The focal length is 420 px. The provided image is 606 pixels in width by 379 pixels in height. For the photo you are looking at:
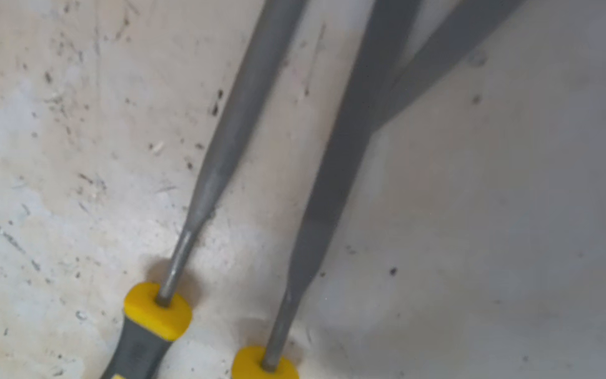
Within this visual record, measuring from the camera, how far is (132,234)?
101 millimetres

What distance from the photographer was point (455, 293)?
9.5 cm

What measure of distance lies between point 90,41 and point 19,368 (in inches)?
4.14

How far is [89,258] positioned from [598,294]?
115mm

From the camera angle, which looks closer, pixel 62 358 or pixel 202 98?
pixel 202 98

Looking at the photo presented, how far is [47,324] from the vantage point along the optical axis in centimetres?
11.6

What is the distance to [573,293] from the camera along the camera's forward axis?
9.2 centimetres

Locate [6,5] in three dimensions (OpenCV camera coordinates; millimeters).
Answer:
(-65, -38, 85)

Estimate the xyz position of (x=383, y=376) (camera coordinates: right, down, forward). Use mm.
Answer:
(19, 42, 105)

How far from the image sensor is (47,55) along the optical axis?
0.288 ft

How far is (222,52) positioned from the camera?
8.3 cm

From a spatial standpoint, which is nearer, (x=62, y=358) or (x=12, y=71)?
(x=12, y=71)

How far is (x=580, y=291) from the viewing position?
0.09 metres

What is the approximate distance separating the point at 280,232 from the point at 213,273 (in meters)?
0.02

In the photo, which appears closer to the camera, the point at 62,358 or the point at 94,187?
the point at 94,187

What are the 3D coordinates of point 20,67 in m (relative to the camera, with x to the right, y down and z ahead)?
(-0.066, -0.026, 0.089)

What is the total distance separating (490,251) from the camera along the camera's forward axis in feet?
0.30

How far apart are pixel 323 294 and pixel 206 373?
43mm

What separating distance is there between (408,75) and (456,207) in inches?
1.04

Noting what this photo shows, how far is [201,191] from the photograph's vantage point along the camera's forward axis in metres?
0.09

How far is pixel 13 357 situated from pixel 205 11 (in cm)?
12.1
